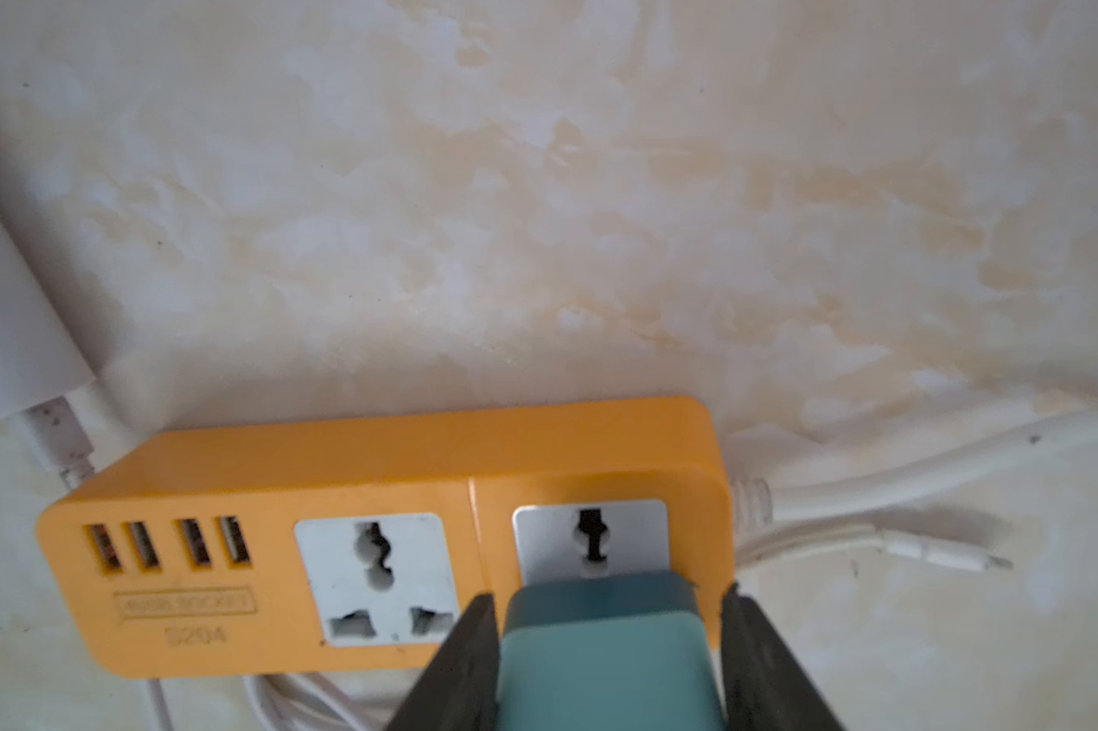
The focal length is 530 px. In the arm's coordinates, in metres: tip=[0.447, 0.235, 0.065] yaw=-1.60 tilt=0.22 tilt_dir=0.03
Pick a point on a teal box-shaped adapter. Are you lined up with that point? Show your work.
Teal box-shaped adapter: pixel (608, 686)
Spot straight below the gripper: (615, 638)
Gap right in the picture ≈ -0.001 m
Gap up in the picture ≈ 0.006 m (measured parallel to the ground, though from here the point appears below the landing spot)
Picture right, in the arm's axes = (cos(yaw), sin(yaw)) = (cos(-1.60), sin(-1.60)) = (-0.029, -1.000)
Picture up, in the arm's axes = (-sin(yaw), cos(yaw)) = (1.000, -0.029)
Move = gap right · picture right + gap up · picture up = -0.001 · (-0.029, -1.000) + 0.006 · (1.000, -0.029) = (0.006, 0.001) m
New position = tip + move = (0.447, 0.235) + (0.006, 0.001) = (0.453, 0.236) m
Length of the move = √(0.006² + 0.001²) = 0.006 m
Lined up (within 0.02 m)? 0.006 < 0.02, so yes
